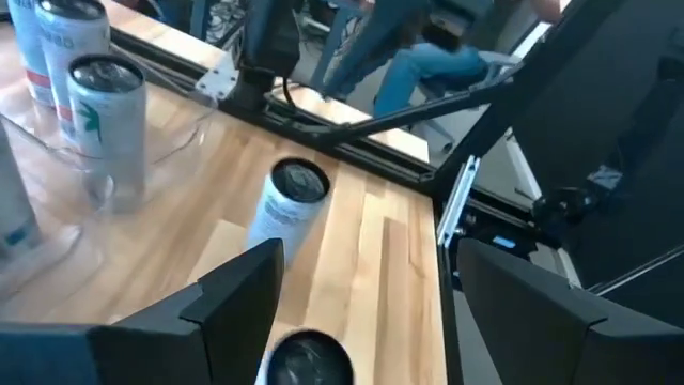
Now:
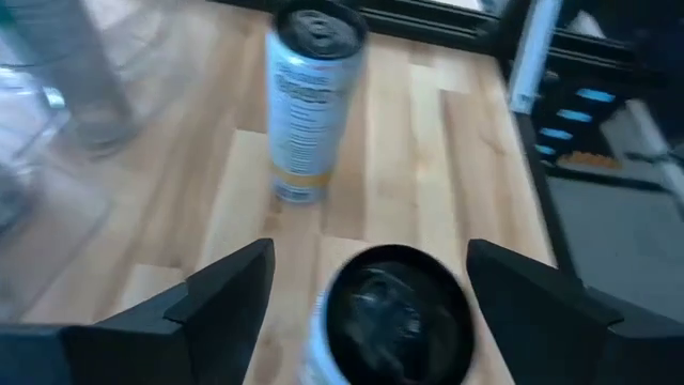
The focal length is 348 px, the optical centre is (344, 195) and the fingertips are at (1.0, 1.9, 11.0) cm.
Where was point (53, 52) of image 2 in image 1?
[117, 152]
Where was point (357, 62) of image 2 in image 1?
[321, 202]
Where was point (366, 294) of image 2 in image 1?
[294, 358]
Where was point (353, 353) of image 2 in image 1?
out of view
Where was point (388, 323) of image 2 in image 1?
[303, 377]
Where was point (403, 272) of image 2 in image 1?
[321, 350]
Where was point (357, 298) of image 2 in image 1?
[288, 360]
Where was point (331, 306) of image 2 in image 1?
[272, 361]
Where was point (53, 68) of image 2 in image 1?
[112, 162]
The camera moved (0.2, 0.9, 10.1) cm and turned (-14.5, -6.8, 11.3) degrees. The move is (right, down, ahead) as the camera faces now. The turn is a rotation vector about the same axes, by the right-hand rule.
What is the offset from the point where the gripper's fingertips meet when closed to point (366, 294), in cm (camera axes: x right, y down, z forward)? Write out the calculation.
Same point in image 1: (294, 358)
Lens distortion: small
With the camera's turn undone = (294, 358) rotated by (14.5, 6.8, -11.3) degrees = (360, 262)
Parallax in y = 262 − 294 = -32 px
Pixels from centre = 262 − 195 = 67 px
Depth = (focal length × move down − pixels from centre × move ahead) / parallax = (348 × 0.9 − 67 × 10.1) / (-32) = (313.2 − 676.7) / (-32) = -363.5 / (-32) = 11.4 cm
Right of the camera = (x − centre x) × depth / focal length = (366 − 344) × 11.4 / 348 = 0.7 cm
Down from the camera = (y − centre y) × depth / focal length = (294 − 195) × 11.4 / 348 = 3.2 cm
Offset = (right, down, depth) − fingertips = (0.7, 3.2, 11.4) − (1.0, 1.9, 11.0) = (-0.3, 1.3, 0.4) cm
Between the fingers? maybe
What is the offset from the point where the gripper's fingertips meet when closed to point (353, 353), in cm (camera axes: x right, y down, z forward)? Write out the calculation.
Same point in image 1: out of view, so can't triangulate
Depth ≈ 11.0 cm
Right of the camera = (x − centre x) × depth / focal length = (353 − 344) × 11.0 / 348 = 0.3 cm
Down from the camera = (y − centre y) × depth / focal length = (353 − 195) × 11.0 / 348 = 5.0 cm
Offset = (right, down, depth) − fingertips = (0.3, 5.0, 11.0) − (1.0, 1.9, 11.0) = (-0.7, 3.1, 0.0) cm
Between the fingers? no
